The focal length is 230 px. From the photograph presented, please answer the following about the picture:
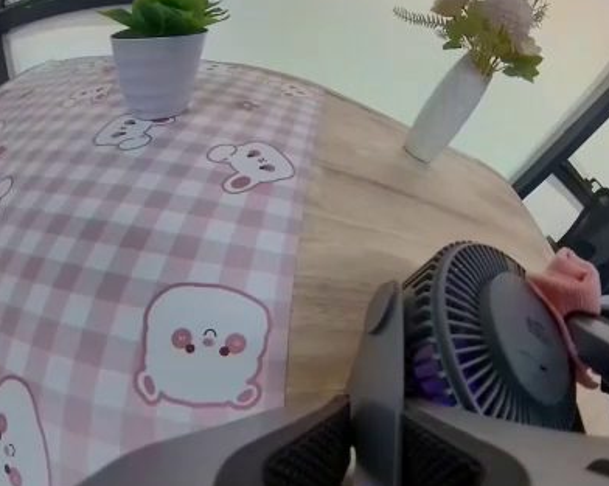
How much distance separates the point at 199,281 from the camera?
0.523ft

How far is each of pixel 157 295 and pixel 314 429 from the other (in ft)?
0.426

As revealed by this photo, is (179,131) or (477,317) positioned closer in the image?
(477,317)

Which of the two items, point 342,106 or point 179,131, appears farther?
point 342,106

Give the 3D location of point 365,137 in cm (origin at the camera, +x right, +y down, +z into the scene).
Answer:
(9.4, -17.7, 37.0)

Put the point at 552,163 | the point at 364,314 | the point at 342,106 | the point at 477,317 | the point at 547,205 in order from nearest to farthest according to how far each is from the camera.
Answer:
the point at 477,317 < the point at 364,314 < the point at 342,106 < the point at 552,163 < the point at 547,205

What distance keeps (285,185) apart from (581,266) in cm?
25.2

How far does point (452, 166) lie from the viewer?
42.6 cm

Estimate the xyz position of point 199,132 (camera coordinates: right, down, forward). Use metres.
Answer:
(-0.124, -0.128, 0.268)

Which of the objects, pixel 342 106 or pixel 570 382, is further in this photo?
pixel 342 106

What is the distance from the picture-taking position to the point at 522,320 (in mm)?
90

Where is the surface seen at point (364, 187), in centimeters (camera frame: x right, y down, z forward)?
(6.9, -6.9, 27.6)

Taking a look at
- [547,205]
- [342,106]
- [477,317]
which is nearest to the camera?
[477,317]

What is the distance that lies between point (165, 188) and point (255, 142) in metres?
0.119

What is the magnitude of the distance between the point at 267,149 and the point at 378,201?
140 mm

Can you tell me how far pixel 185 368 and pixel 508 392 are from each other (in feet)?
0.559

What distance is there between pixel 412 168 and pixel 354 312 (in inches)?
11.32

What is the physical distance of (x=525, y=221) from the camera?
410 mm

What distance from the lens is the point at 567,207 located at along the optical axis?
2.793 ft

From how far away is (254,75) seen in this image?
1.418 ft

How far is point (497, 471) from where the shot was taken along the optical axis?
0.025 m

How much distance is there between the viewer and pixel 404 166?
13.64 inches

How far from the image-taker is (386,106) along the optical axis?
2.613ft
